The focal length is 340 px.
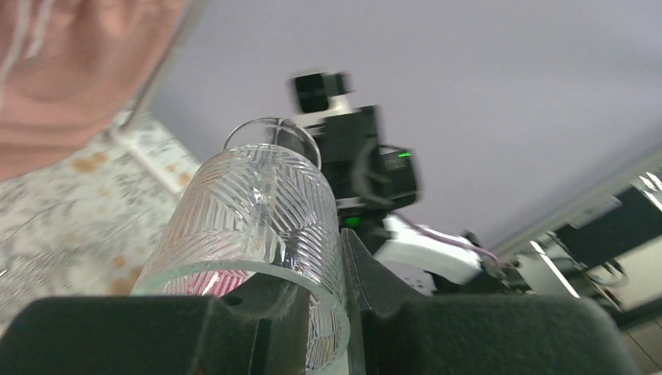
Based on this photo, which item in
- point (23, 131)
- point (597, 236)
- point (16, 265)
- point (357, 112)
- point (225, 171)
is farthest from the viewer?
point (597, 236)

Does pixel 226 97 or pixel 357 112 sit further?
pixel 226 97

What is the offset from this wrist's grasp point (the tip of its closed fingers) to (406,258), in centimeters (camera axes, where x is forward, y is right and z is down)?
(33.6, 10.8, 7.8)

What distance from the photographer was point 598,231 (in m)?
0.822

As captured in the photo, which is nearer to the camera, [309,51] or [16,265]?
[16,265]

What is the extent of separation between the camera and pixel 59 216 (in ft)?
1.767

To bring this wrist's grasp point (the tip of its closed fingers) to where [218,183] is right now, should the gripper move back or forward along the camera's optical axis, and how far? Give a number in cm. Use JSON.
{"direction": "back", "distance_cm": 3.1}

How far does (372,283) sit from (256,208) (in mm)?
45

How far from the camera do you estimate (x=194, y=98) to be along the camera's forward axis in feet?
2.882

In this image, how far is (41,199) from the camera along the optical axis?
53.5 cm

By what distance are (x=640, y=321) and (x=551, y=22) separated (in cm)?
437.7

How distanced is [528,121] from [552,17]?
19.8 centimetres

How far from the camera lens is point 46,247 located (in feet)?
1.635

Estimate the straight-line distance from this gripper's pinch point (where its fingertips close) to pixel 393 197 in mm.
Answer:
266

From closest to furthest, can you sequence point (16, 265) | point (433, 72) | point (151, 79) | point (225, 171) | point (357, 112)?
point (225, 171) → point (357, 112) → point (16, 265) → point (151, 79) → point (433, 72)

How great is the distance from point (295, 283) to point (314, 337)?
40 millimetres

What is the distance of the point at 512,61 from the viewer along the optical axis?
2.220ft

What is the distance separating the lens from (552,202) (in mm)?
759

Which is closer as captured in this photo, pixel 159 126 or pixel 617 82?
pixel 617 82

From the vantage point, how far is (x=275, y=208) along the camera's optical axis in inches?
4.33

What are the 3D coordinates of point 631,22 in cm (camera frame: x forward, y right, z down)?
(60.7, 54.5, -30.8)

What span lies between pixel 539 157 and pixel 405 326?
0.829 metres

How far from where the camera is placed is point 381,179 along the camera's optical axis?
324 millimetres

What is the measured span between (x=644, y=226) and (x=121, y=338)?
1048mm

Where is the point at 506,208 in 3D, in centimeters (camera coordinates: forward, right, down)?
(79.0, 41.0, 4.1)

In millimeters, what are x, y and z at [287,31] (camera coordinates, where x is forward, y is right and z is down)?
(762, -103, -364)

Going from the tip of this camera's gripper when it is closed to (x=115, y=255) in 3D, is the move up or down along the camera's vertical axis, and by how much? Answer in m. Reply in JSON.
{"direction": "down", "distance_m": 0.091}
